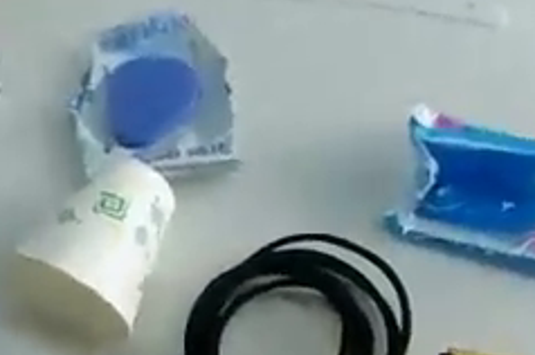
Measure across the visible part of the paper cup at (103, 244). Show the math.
Actual size ≈ 5.6 cm
Edges: (48, 225), (154, 263)
Size in the image = sqrt((154 - 48)^2 + (263 - 225)^2) = 113 px
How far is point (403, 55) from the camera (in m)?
0.392
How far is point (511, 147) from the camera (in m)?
0.237
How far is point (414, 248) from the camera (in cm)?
24.9
